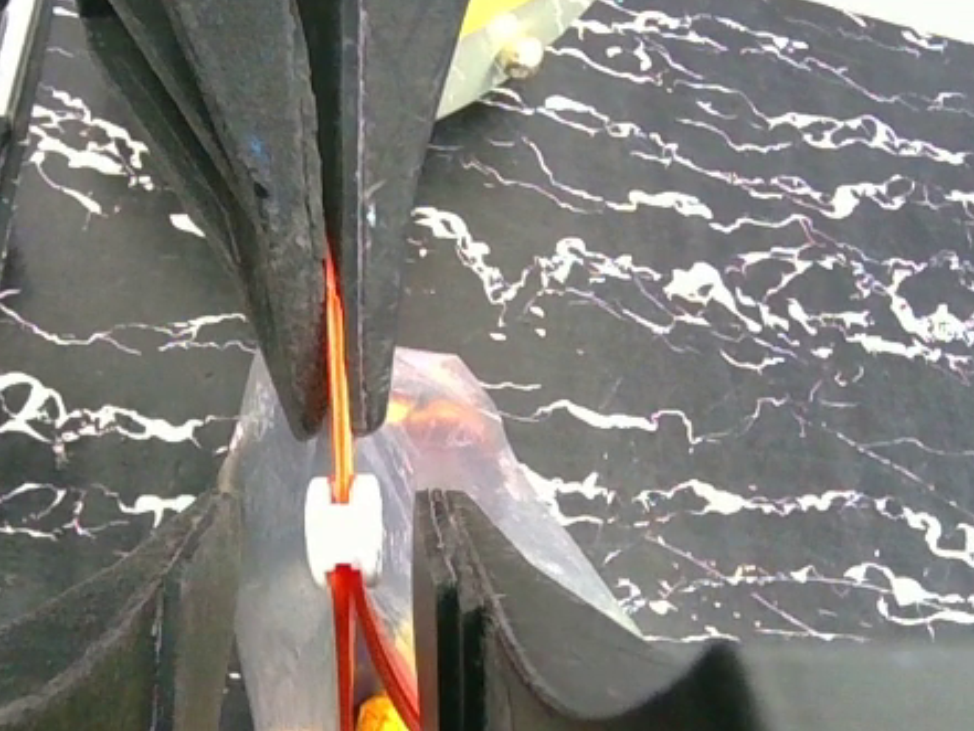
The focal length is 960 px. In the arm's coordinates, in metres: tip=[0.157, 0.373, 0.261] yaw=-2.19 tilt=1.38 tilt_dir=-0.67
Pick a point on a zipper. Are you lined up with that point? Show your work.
Zipper: at (339, 427)
Where the gripper would land if lowered straight down: (323, 506)
Error right in the picture ≈ -0.001 m
Error up in the picture ≈ 0.007 m
Picture right, in the arm's axes = (cos(yaw), sin(yaw)) = (cos(-2.19), sin(-2.19)) = (-0.580, -0.814)
Picture up, in the arm's axes = (-sin(yaw), cos(yaw)) = (0.814, -0.580)
Move = error right × picture right + error up × picture up = -0.001 × (-0.580, -0.814) + 0.007 × (0.814, -0.580) = (0.006, -0.003) m
New position = tip + move = (0.157, 0.373) + (0.006, -0.003) = (0.163, 0.370) m
Length of the move = √(0.006² + (-0.003)²) = 0.007 m
Lined up (within 0.02 m)? 0.007 < 0.02, so yes
